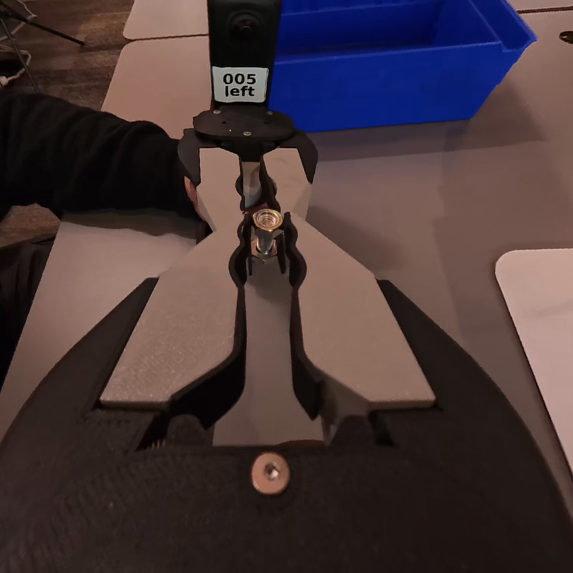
**Question:** What's the depth of point (x=366, y=173) in this frame?
[A] 67 cm [B] 21 cm [C] 37 cm [D] 121 cm
**Answer:** [C]

**Question:** How far is point (x=19, y=88) from point (x=177, y=220)?
[A] 204 cm [B] 101 cm [C] 50 cm
**Answer:** [A]

**Question:** What is the distance between the camera and point (x=108, y=21)?
[A] 183 cm [B] 321 cm [C] 104 cm
**Answer:** [A]

**Question:** how far away is point (x=217, y=179) from the camera in this shot
[A] 26 cm [B] 18 cm [C] 38 cm
**Answer:** [B]

**Question:** Please compute the straight-line distance between point (x=108, y=21) and point (x=217, y=179).
[A] 29 cm [B] 60 cm [C] 255 cm [D] 124 cm
**Answer:** [C]

**Question:** Determine whether point (x=507, y=355) is positioned at a distance of less than 40 cm from the camera.
[A] Yes [B] No
**Answer:** [A]

**Question:** Which of these two is further from the camera: point (x=157, y=386), point (x=19, y=88)?
[A] point (x=157, y=386) [B] point (x=19, y=88)
**Answer:** [B]

**Question:** Distance of point (x=177, y=220) from the lens?
[A] 18 cm [B] 68 cm [C] 35 cm
**Answer:** [C]

